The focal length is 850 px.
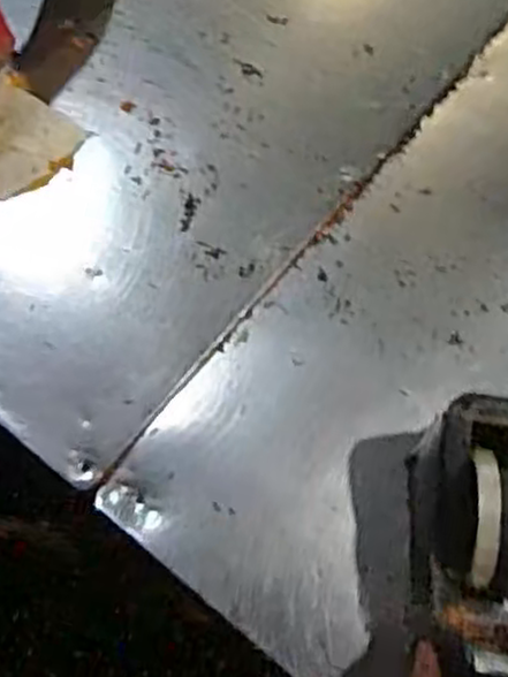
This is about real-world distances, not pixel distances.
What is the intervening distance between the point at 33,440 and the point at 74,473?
46 mm

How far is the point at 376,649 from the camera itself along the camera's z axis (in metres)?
0.671

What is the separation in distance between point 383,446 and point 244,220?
0.839 ft

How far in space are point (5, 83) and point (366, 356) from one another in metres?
0.477

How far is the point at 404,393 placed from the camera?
2.509 ft

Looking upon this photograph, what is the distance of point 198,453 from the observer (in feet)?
2.416

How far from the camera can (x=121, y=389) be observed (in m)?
0.766

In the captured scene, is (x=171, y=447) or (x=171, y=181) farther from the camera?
(x=171, y=181)

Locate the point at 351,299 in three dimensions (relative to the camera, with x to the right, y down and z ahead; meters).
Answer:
(0.092, -0.037, 0.802)

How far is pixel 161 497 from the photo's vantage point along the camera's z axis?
71.9cm

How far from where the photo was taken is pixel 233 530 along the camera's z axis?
0.711m

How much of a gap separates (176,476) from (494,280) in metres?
0.348

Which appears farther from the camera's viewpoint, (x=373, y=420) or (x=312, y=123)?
(x=312, y=123)

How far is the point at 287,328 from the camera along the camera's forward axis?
79.2 cm

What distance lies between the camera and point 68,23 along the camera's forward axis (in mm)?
933

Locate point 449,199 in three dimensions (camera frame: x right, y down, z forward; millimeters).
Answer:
(199, -141, 855)

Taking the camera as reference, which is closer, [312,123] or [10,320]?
[10,320]

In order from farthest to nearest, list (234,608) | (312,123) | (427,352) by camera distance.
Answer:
(312,123) → (427,352) → (234,608)

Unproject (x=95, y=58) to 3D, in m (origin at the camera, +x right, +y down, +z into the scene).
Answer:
(-0.178, -0.312, 0.916)

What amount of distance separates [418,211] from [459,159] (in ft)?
0.280

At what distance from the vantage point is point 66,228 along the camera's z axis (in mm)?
826

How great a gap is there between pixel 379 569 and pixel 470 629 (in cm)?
10.3

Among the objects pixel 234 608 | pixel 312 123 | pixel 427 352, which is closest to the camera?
pixel 234 608
